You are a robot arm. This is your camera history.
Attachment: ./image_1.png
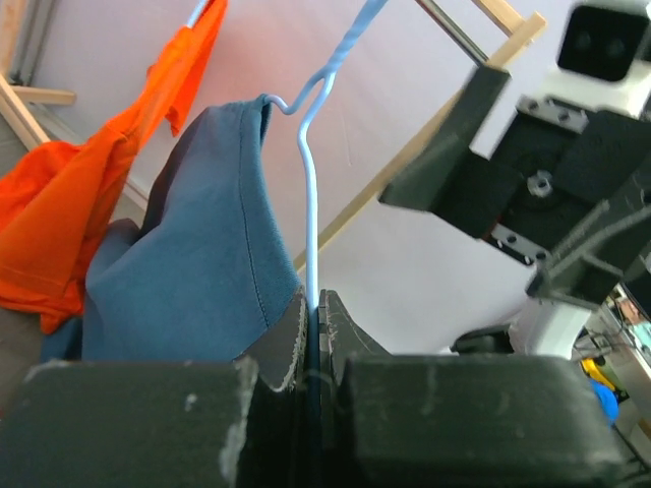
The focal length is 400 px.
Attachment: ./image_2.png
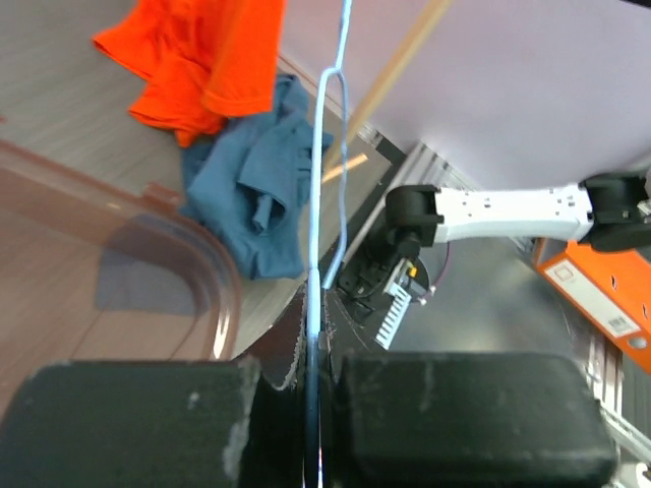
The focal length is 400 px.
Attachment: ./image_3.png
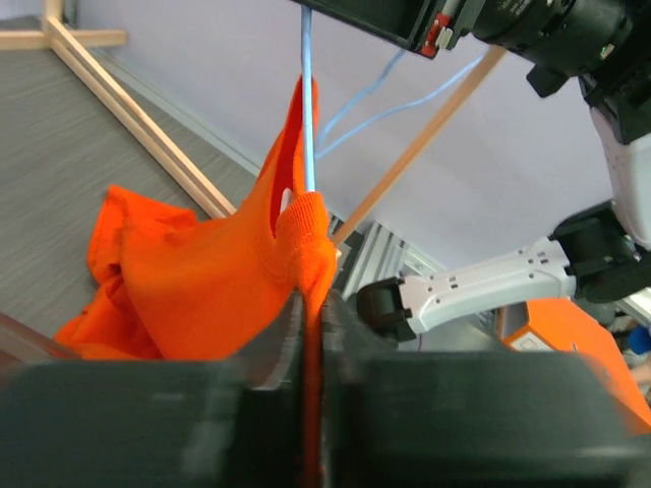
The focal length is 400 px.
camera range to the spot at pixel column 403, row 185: 0.777 metres
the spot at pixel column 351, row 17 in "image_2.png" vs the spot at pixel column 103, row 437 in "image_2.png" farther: the spot at pixel column 351, row 17 in "image_2.png"
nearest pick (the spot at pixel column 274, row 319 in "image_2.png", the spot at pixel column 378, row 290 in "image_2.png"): the spot at pixel column 274, row 319 in "image_2.png"
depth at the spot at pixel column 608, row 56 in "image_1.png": 0.221 metres
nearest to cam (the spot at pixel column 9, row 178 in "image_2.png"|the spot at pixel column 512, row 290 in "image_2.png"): the spot at pixel column 9, row 178 in "image_2.png"
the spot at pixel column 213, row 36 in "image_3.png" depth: 0.716 metres
